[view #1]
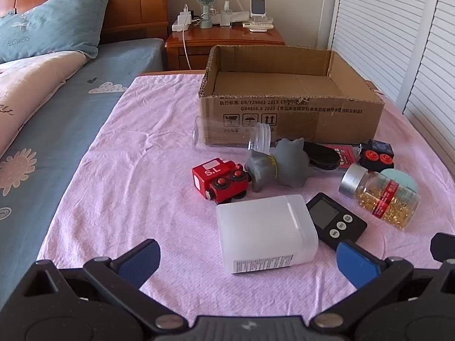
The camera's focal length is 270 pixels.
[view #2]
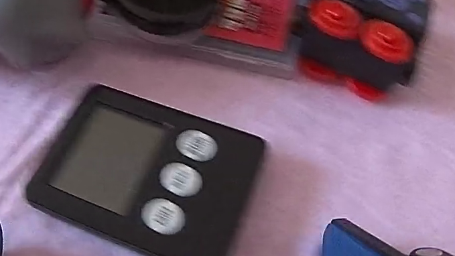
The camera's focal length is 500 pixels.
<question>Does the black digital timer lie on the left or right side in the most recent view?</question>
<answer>Left</answer>
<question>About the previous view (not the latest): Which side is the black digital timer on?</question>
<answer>Right</answer>
